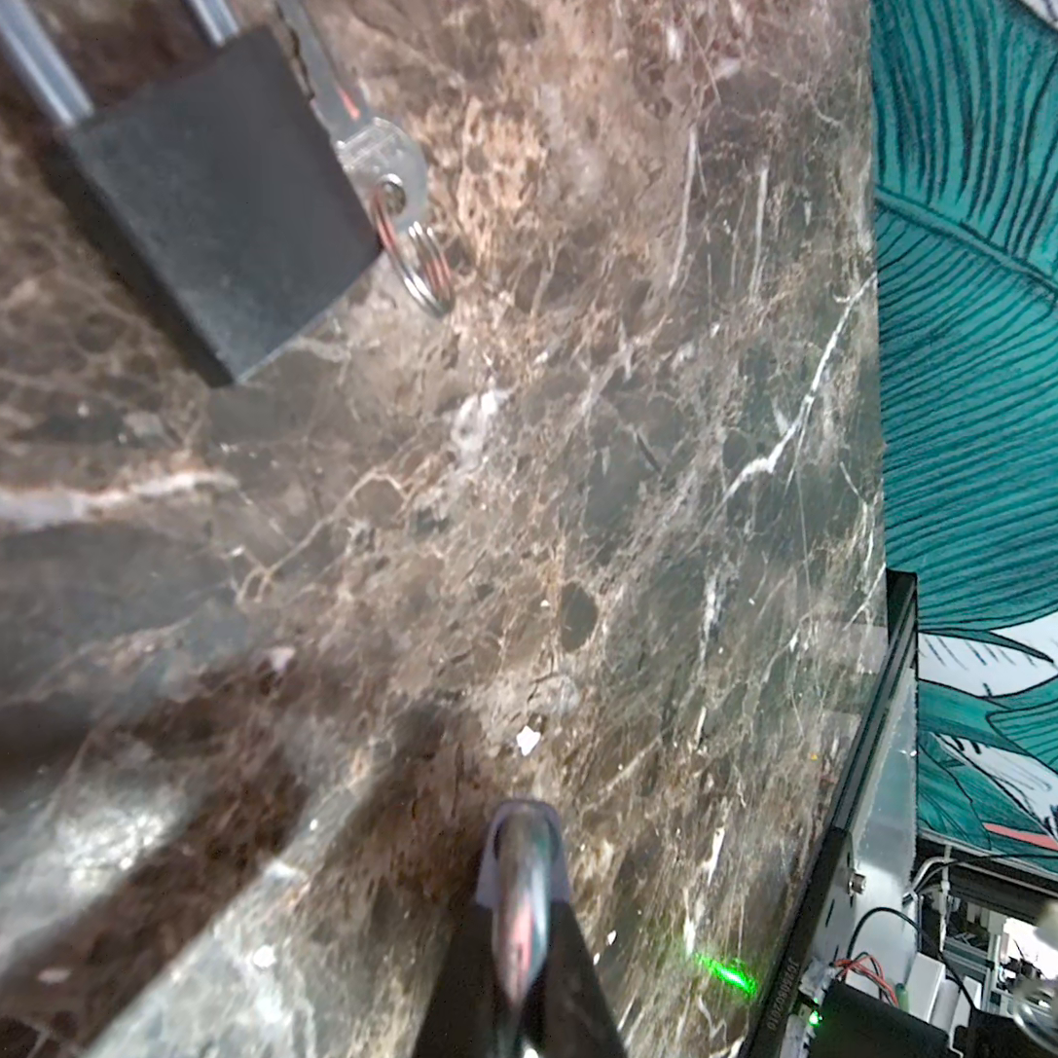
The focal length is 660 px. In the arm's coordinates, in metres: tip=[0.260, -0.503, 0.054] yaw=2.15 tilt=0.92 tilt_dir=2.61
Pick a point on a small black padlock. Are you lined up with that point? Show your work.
Small black padlock: at (202, 180)
Going straight down, the gripper lands at: (357, 858)
Offset right in the picture ≈ -0.030 m
Offset up in the picture ≈ 0.093 m
Picture right, in the arm's axes = (cos(yaw), sin(yaw)) = (cos(2.15), sin(2.15)) = (-0.547, 0.837)
Picture up, in the arm's axes = (-sin(yaw), cos(yaw)) = (-0.837, -0.547)
Move = offset right × picture right + offset up × picture up = -0.030 × (-0.547, 0.837) + 0.093 × (-0.837, -0.547) = (-0.061, -0.076) m
Goal = tip + move = (0.260, -0.503) + (-0.061, -0.076) = (0.199, -0.579) m
Distance to move = √((-0.061)² + (-0.076)²) = 0.097 m
Lined up (within 0.02 m)? 0.097 ≥ 0.02, so no
